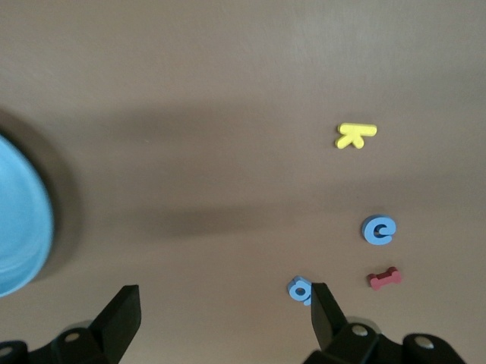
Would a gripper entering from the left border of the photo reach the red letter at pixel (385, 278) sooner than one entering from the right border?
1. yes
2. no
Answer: 2.
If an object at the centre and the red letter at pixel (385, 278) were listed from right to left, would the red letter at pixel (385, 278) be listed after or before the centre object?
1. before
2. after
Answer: 1.
